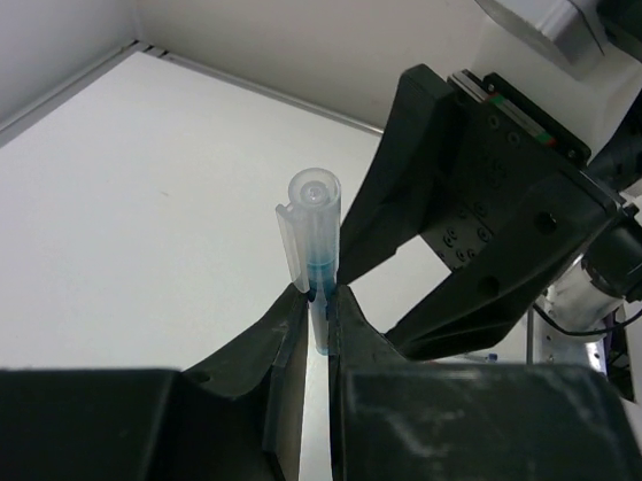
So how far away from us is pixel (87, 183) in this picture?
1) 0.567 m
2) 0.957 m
1) 0.567 m
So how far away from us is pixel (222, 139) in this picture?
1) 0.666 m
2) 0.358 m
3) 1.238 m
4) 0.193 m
1) 0.666 m
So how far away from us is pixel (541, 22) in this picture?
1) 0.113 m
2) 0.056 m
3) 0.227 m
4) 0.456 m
1) 0.113 m
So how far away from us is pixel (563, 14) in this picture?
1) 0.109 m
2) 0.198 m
1) 0.109 m
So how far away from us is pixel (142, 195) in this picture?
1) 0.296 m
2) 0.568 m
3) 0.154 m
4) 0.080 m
2) 0.568 m
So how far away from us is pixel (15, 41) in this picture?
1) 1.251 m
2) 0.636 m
2) 0.636 m
